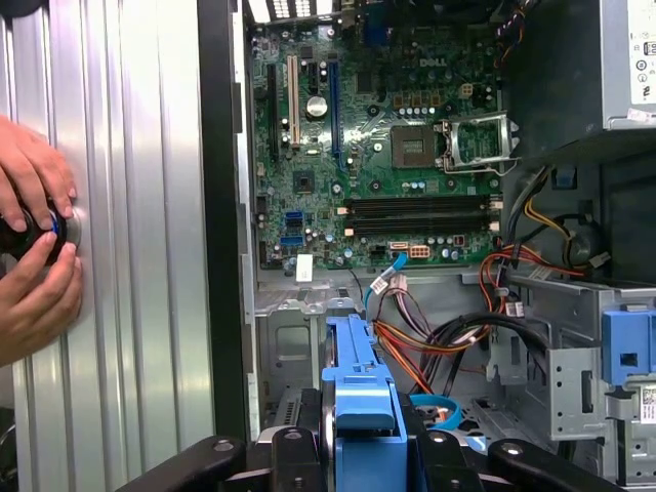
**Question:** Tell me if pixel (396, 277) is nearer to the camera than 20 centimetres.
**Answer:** No

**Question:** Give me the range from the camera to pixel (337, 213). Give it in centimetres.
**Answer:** It's about 40.2 centimetres away.

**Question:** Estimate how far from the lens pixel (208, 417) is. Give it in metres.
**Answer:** 0.429 metres.

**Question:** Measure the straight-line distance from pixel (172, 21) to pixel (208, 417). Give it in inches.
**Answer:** Around 16.5 inches, point to point.

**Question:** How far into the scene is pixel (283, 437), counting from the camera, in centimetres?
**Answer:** That's 10.8 centimetres.

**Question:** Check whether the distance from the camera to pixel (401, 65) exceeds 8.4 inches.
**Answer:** Yes

